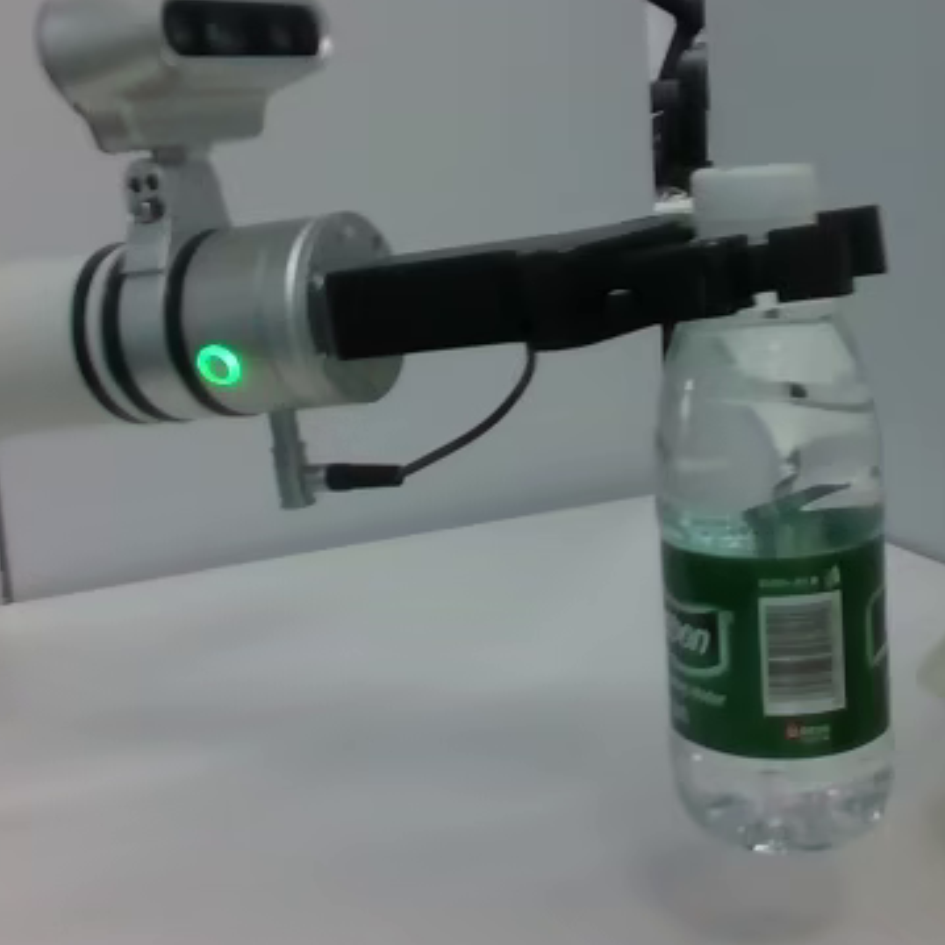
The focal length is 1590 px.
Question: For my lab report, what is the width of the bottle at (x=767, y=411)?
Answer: 5.7 cm.

